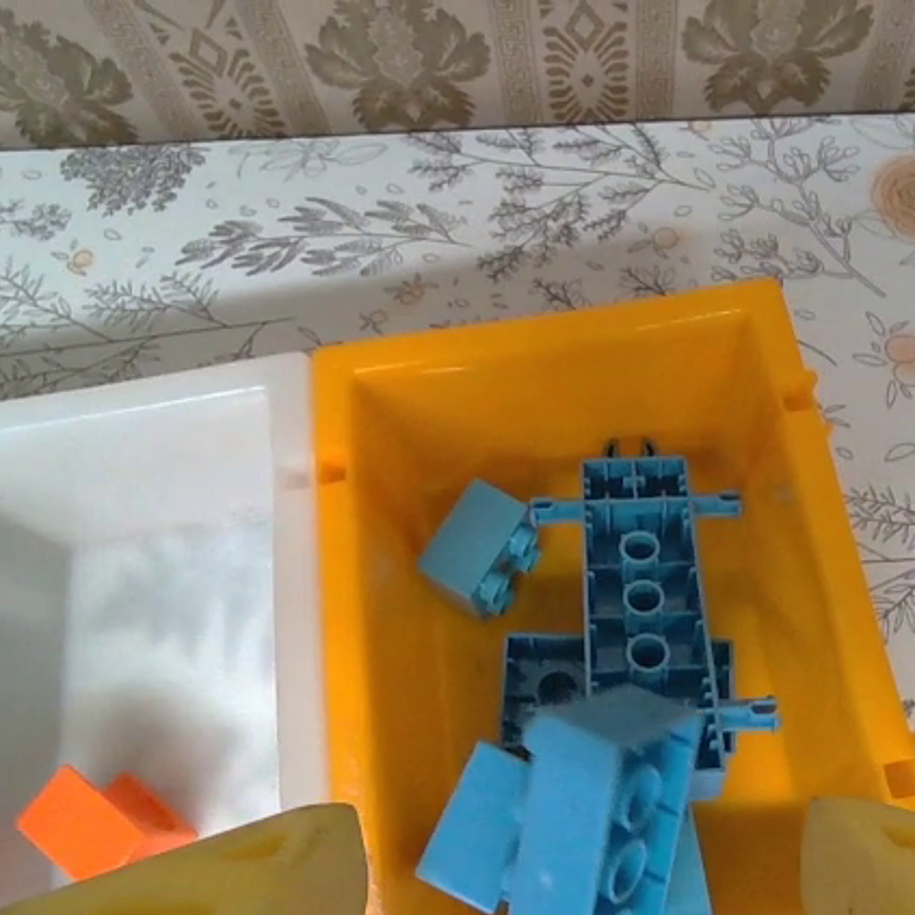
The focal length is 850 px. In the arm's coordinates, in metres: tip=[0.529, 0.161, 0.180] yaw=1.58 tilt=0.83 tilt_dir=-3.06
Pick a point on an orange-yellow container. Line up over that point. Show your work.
Orange-yellow container: at (507, 401)
Where the gripper would land: (608, 849)
Gap right in the picture ≈ -0.025 m
Gap up in the picture ≈ 0.111 m
Picture right, in the arm's axes = (cos(yaw), sin(yaw)) = (cos(1.58), sin(1.58)) = (-0.009, 1.000)
Picture up, in the arm's axes = (-sin(yaw), cos(yaw)) = (-1.000, -0.009)
Move = gap right × picture right + gap up × picture up = -0.025 × (-0.009, 1.000) + 0.111 × (-1.000, -0.009) = (-0.111, -0.026) m
New position = tip + move = (0.529, 0.161) + (-0.111, -0.026) = (0.418, 0.135) m
Distance to move = √((-0.111)² + (-0.026)²) = 0.114 m
Lined up to begin with (within 0.02 m)? 0.114 ≥ 0.02, so no
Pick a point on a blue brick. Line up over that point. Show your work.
Blue brick: at (483, 546)
Where the gripper would land: (608, 849)
Gap right in the picture ≈ -0.035 m
Gap up in the picture ≈ 0.080 m
Picture right, in the arm's axes = (cos(yaw), sin(yaw)) = (cos(1.58), sin(1.58)) = (-0.009, 1.000)
Picture up, in the arm's axes = (-sin(yaw), cos(yaw)) = (-1.000, -0.009)
Move = gap right × picture right + gap up × picture up = -0.035 × (-0.009, 1.000) + 0.080 × (-1.000, -0.009) = (-0.080, -0.036) m
New position = tip + move = (0.529, 0.161) + (-0.080, -0.036) = (0.449, 0.125) m
Distance to move = √((-0.080)² + (-0.036)²) = 0.088 m
Lined up to begin with (within 0.02 m)? 0.088 ≥ 0.02, so no
